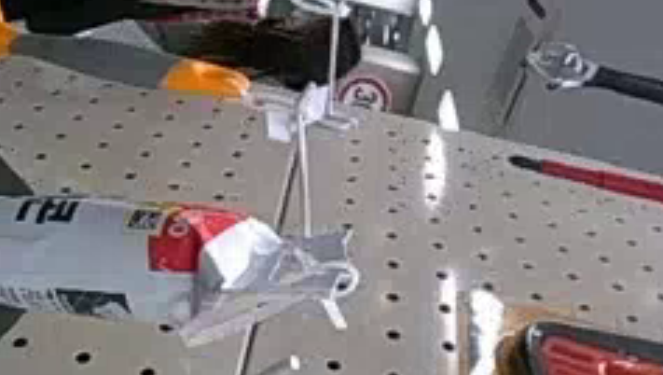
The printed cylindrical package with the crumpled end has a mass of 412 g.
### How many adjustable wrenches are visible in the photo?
There is one adjustable wrench visible.

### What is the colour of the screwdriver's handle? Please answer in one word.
Red

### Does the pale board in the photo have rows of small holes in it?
Yes, it does.

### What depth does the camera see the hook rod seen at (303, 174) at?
around 0.392 meters

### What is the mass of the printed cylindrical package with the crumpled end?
412 g

